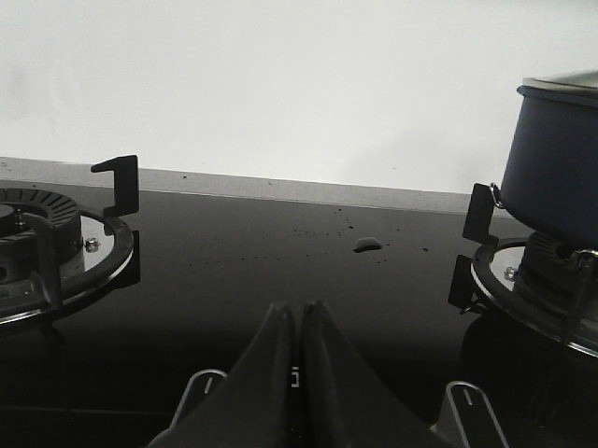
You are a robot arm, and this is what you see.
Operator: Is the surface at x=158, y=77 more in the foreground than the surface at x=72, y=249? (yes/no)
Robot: No.
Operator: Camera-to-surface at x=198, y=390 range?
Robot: Estimated at 138 millimetres.
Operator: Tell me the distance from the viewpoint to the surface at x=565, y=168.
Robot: That's 272 millimetres.
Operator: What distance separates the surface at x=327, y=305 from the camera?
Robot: It's about 314 millimetres away.
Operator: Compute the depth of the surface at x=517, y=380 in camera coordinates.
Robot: That's 257 millimetres.
